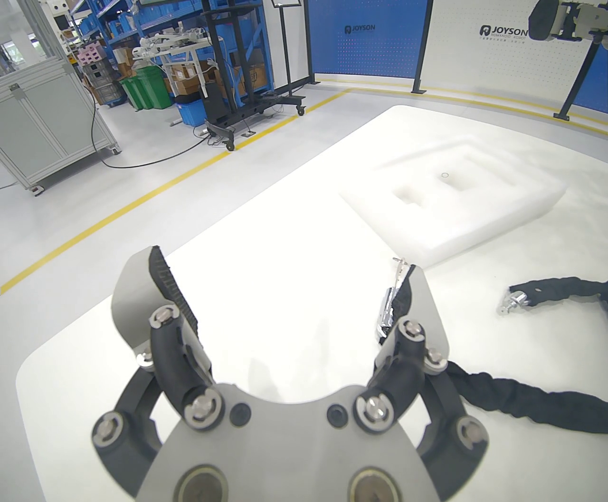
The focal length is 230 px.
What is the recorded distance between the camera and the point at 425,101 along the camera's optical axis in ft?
7.716

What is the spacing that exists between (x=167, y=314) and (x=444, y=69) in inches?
134.53

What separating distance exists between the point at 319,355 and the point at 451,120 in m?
0.693

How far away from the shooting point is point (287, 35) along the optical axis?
272.8 centimetres

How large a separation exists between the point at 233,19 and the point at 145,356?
106.70 inches

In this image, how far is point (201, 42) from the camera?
1.930 meters

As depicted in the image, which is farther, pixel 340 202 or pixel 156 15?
pixel 156 15

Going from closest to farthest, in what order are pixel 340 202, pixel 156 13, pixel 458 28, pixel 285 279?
pixel 285 279 → pixel 340 202 → pixel 458 28 → pixel 156 13

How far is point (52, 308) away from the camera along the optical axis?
1084 mm

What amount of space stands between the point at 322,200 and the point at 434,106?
2.757 m

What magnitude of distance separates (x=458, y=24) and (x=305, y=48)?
6.247 ft

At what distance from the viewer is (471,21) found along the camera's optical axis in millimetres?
1851

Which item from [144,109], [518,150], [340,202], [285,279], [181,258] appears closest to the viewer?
[285,279]

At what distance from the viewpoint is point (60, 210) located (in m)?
1.704

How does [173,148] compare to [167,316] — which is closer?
[167,316]

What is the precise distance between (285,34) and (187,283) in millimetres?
3377

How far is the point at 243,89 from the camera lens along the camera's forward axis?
254.6 cm

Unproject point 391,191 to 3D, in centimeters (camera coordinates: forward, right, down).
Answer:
(35.3, 15.8, -10.0)

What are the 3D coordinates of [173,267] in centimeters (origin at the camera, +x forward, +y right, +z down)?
(32.9, -17.1, 1.8)

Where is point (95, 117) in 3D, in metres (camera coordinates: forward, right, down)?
(2.050, -1.880, -1.330)

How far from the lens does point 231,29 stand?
206.5 cm

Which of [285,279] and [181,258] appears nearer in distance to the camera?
[285,279]

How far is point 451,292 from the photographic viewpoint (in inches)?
10.47
